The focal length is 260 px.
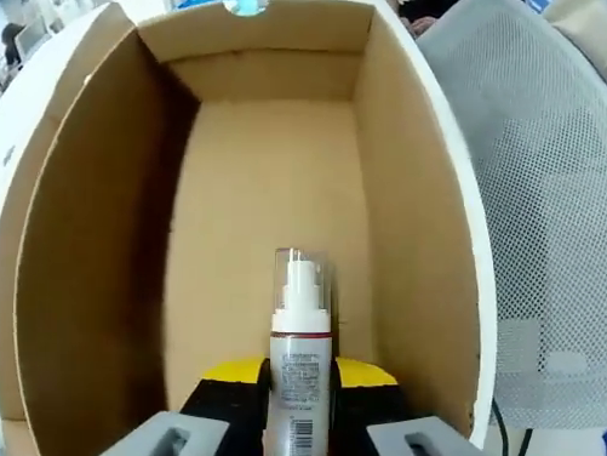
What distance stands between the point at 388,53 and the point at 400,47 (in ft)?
0.05

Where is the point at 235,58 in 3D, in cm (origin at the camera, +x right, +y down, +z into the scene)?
(-4.6, -11.8, 14.5)

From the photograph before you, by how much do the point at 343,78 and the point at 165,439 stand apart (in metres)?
0.22

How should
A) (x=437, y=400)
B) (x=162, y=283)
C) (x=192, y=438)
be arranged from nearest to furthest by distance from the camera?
(x=192, y=438)
(x=437, y=400)
(x=162, y=283)

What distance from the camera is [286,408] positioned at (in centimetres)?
8.8

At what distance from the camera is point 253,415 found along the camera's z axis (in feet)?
0.20

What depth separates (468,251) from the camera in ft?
0.20

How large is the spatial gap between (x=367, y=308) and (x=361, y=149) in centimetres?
10.4

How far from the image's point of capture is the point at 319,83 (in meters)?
0.17

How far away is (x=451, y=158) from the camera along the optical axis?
0.07 metres

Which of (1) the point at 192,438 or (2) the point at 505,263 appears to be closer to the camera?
(1) the point at 192,438

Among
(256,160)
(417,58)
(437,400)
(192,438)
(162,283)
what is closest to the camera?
(192,438)

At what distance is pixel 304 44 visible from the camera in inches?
5.42

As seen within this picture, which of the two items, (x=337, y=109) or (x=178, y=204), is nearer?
(x=178, y=204)

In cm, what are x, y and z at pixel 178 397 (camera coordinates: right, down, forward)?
(-7.4, 9.9, 11.4)

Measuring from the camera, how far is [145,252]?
0.448 feet

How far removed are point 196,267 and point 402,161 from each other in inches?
4.89

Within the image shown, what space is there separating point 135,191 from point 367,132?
150 millimetres

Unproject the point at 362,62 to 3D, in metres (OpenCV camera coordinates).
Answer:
(0.041, -0.115, 0.147)

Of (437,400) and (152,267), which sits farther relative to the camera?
(152,267)

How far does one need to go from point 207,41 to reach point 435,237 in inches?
6.77

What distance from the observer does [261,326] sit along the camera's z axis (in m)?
0.13

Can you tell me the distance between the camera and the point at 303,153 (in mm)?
169
